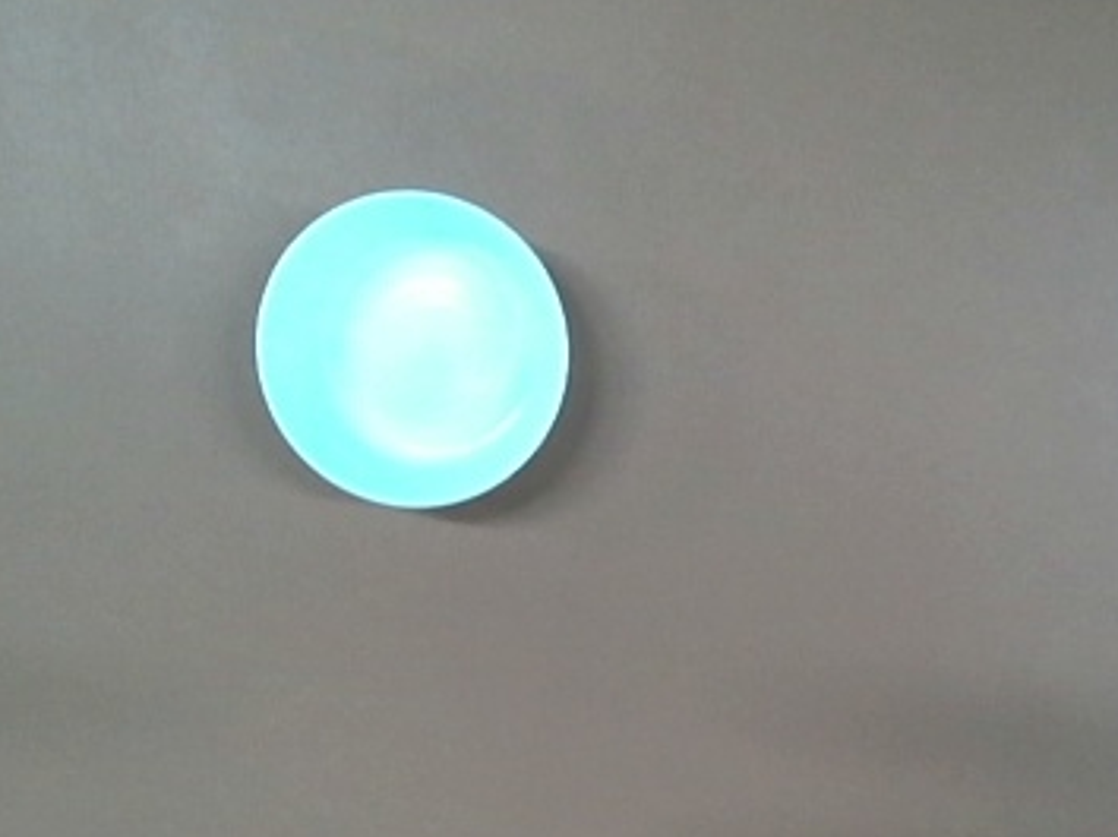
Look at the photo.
The real-world width of the light blue bowl is close to 0.121 m.
In camera coordinates, the light blue bowl has a depth of 0.499 m.
